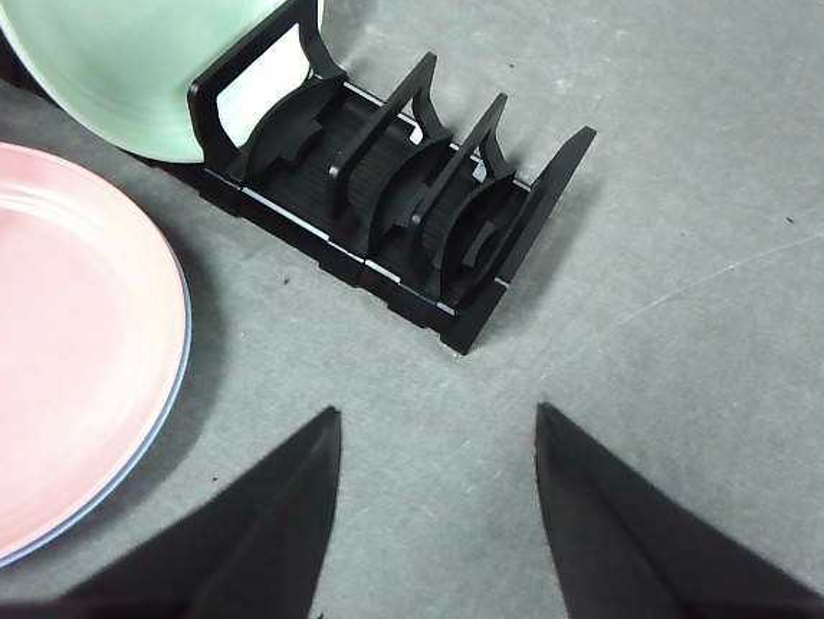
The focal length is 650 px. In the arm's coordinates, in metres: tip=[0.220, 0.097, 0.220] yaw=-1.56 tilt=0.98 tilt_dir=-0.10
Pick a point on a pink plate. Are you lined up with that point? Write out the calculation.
Pink plate: at (78, 301)
Spot straight below the gripper: (361, 591)
Error right in the image: about -0.146 m
Error up in the image: about 0.119 m
Image right, in the arm's axes = (cos(yaw), sin(yaw)) = (cos(-1.56), sin(-1.56)) = (0.011, -1.000)
Image up, in the arm's axes = (-sin(yaw), cos(yaw)) = (1.000, 0.011)
Move = error right * image right + error up * image up = -0.146 * (0.011, -1.000) + 0.119 * (1.000, 0.011) = (0.117, 0.147) m
New position = tip + move = (0.220, 0.097) + (0.117, 0.147) = (0.337, 0.244) m
Length of the move = sqrt(0.117^2 + 0.147^2) = 0.188 m
Lined up (within 0.02 m)? 0.188 >= 0.02, so no
